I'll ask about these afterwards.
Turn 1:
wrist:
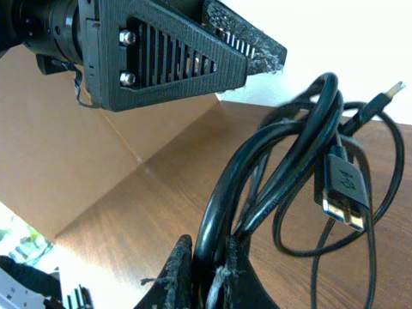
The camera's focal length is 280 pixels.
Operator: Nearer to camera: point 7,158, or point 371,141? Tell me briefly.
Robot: Should be point 371,141.
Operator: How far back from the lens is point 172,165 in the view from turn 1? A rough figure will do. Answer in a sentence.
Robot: The camera is 94 centimetres from point 172,165 in the view from turn 1.
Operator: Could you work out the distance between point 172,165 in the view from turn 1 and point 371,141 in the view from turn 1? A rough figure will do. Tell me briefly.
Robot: ~59 centimetres
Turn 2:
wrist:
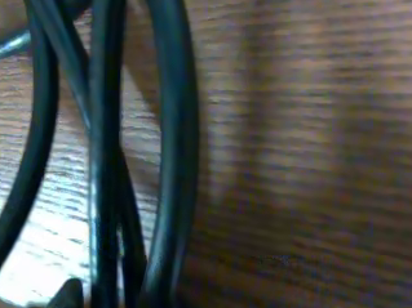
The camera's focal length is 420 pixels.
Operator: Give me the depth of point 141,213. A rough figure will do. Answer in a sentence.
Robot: The depth is 9 centimetres.
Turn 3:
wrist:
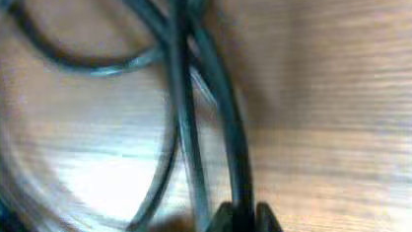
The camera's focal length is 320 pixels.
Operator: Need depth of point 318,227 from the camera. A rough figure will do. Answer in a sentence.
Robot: Its depth is about 11 centimetres.
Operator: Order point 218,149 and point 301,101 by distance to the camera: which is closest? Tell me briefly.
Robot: Going with point 301,101.
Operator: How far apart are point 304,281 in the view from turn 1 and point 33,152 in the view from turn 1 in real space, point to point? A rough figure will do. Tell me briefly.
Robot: approx 85 centimetres
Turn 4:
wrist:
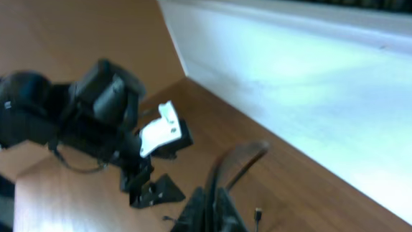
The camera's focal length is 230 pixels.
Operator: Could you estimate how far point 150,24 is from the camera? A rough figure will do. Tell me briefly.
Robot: Looks like 94 centimetres.
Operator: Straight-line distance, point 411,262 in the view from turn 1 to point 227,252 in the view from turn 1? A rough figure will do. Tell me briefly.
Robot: Around 43 centimetres, point to point.
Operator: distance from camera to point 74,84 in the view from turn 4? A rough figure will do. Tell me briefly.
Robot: Close to 30 centimetres.
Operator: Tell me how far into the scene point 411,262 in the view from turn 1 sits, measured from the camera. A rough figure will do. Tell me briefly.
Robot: Close to 38 centimetres.
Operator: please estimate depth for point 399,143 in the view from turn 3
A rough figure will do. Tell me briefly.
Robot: 9 centimetres or so.
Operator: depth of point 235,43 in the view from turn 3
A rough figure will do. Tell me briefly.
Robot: Approximately 11 centimetres.
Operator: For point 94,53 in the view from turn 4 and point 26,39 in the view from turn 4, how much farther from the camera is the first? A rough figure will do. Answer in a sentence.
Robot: It's 12 centimetres farther away.
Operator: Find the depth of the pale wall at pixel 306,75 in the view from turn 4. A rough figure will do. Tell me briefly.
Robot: About 49 centimetres.
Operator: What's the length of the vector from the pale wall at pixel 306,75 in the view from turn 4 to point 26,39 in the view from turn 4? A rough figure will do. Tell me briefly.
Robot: Best guess: 83 centimetres.
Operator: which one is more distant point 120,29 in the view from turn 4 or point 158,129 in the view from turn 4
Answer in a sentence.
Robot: The more distant is point 120,29 in the view from turn 4.
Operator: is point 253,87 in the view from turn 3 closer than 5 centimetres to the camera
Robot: no
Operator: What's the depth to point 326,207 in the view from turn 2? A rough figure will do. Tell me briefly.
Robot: 8 centimetres from the camera.
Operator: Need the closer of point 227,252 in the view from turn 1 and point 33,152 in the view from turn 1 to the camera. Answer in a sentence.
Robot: The nearer one is point 227,252 in the view from turn 1.
